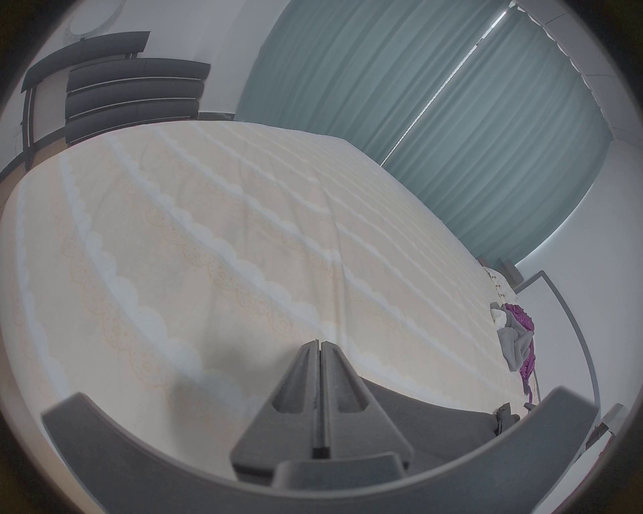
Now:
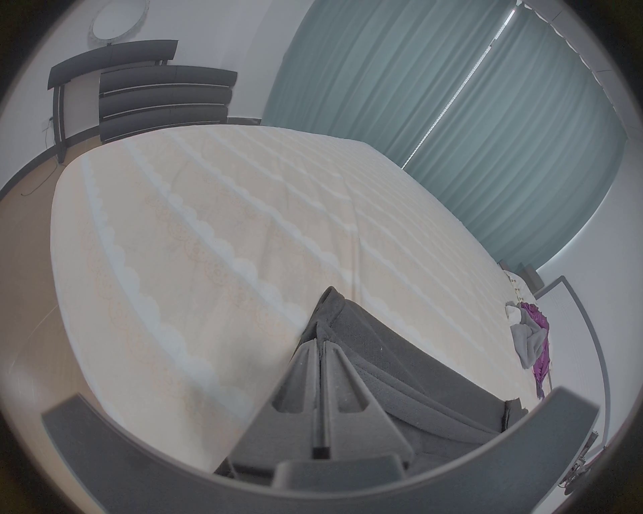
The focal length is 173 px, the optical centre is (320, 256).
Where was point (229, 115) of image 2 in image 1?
[200, 110]
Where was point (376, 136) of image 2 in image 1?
[355, 131]
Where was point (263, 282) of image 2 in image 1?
[209, 373]
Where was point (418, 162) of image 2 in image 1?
[398, 158]
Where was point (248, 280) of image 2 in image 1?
[189, 372]
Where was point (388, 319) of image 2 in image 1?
[380, 379]
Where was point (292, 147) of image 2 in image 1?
[260, 145]
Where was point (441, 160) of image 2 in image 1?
[422, 157]
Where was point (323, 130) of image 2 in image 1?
[300, 125]
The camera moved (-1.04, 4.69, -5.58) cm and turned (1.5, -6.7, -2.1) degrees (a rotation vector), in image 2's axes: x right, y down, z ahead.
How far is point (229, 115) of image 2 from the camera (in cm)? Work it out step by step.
Same point in image 1: (200, 110)
Lens distortion: too large to triangulate
Depth ≈ 151.4 cm
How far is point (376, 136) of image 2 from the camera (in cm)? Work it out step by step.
Same point in image 1: (355, 131)
Lens distortion: too large to triangulate
Depth ≈ 129.3 cm
